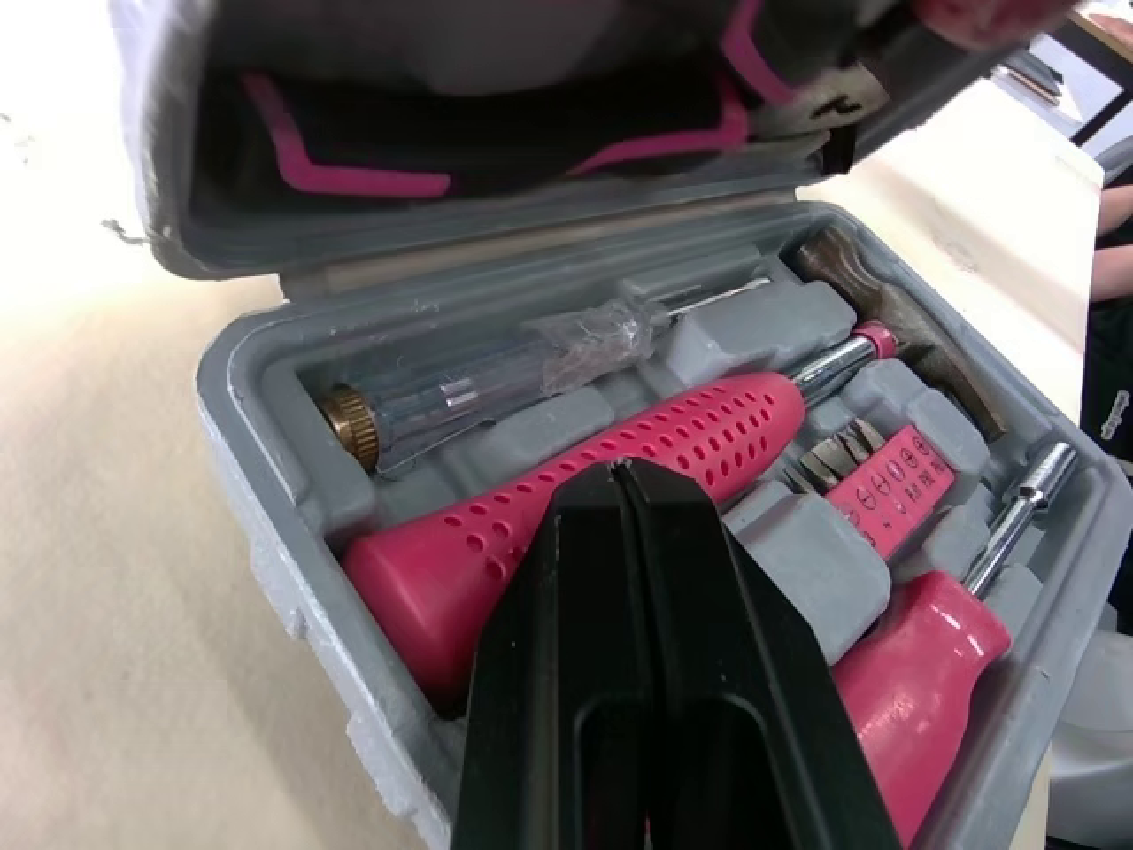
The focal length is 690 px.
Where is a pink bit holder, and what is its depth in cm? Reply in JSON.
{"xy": [882, 484], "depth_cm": 14.0}
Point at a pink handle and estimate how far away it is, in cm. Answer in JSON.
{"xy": [707, 436], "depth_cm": 12.4}
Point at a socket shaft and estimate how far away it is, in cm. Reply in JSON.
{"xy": [1024, 514], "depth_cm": 15.5}
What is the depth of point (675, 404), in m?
0.13
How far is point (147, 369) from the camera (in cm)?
12.6
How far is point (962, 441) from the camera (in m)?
0.16
